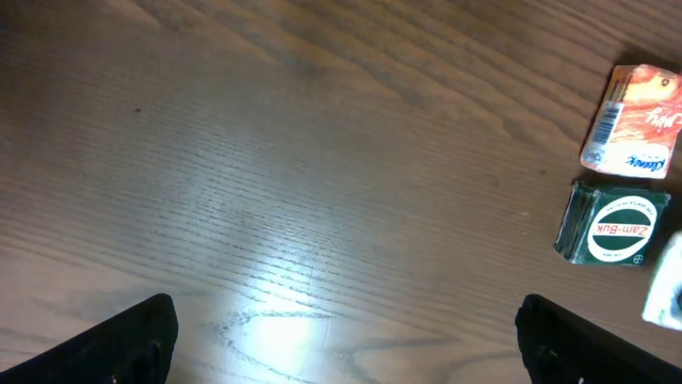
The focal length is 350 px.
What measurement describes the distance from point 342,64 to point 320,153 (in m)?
0.06

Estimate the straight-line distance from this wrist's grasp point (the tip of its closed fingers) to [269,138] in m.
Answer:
0.17

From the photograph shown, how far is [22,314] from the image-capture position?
0.877 feet

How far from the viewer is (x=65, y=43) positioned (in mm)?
214

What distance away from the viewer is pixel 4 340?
0.27m

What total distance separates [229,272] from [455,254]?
7.21 inches

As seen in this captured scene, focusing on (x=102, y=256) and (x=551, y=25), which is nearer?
(x=551, y=25)

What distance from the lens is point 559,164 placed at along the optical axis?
0.886 ft

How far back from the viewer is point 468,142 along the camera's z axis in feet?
0.84

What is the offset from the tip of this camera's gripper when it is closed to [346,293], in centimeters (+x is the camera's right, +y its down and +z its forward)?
(0.3, 5.0, 19.2)

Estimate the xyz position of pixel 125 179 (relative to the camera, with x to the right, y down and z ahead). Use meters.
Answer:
(-0.155, -0.009, 0.243)

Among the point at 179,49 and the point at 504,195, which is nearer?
the point at 179,49

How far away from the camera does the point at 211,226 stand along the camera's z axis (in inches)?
10.21

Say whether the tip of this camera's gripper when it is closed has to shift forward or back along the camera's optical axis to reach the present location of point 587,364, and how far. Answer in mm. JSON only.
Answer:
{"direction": "back", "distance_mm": 26}

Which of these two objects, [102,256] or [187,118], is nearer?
[187,118]

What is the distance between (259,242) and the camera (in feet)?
0.88

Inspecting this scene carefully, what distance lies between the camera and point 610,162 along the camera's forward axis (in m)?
0.25

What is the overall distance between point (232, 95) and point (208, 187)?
68 mm

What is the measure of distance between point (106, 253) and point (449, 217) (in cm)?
26.5

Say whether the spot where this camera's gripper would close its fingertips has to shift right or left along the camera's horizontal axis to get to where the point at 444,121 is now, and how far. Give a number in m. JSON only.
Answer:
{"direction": "right", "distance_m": 0.074}

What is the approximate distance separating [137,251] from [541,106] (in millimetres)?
321

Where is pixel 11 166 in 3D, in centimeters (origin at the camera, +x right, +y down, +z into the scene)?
(-22.7, -1.8, 23.3)

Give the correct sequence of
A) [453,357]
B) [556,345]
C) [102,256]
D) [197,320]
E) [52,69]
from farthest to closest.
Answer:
[453,357]
[197,320]
[102,256]
[52,69]
[556,345]

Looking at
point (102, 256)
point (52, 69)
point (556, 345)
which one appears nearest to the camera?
point (556, 345)

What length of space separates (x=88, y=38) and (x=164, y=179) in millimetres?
98

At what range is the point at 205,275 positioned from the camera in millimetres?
271

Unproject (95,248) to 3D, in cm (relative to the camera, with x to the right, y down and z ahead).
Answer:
(-18.6, 4.1, 25.6)
